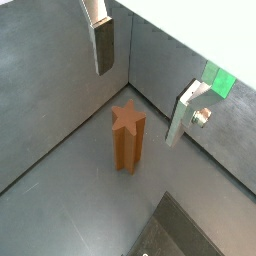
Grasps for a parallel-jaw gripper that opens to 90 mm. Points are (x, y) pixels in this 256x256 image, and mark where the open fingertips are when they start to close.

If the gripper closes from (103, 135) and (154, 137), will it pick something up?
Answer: Yes

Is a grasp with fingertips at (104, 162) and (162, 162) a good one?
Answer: No

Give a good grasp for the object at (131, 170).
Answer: [[105, 131], [150, 133]]

